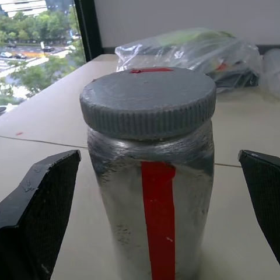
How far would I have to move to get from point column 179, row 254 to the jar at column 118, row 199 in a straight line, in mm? It comes to 44 millimetres.
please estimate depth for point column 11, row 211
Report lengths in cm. Approximately 5.8 centimetres.
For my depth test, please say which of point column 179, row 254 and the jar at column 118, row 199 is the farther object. Looks like point column 179, row 254.
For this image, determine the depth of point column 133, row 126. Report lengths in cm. Its depth is about 6.4 centimetres.
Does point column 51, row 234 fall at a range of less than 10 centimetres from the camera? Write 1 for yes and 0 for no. 1
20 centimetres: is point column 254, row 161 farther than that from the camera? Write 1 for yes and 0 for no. 0
